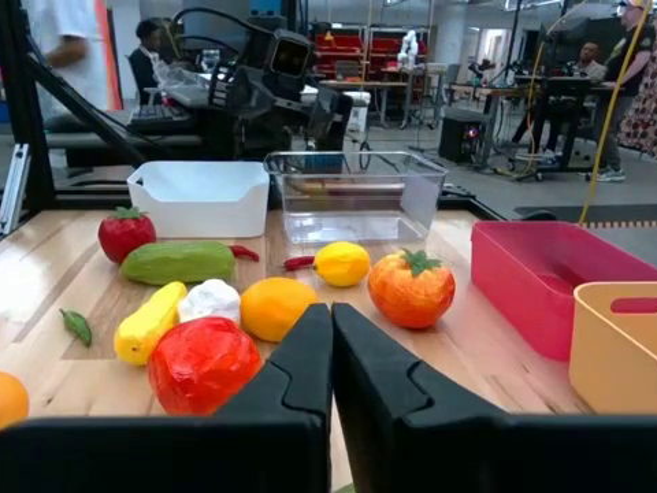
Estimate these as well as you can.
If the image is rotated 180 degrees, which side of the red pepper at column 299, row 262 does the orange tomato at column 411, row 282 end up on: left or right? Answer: Left
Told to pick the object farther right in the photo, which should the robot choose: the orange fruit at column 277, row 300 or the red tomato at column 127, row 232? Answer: The orange fruit
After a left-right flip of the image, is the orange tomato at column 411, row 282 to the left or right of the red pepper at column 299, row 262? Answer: Left
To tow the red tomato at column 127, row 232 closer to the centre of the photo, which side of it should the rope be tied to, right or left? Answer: Right
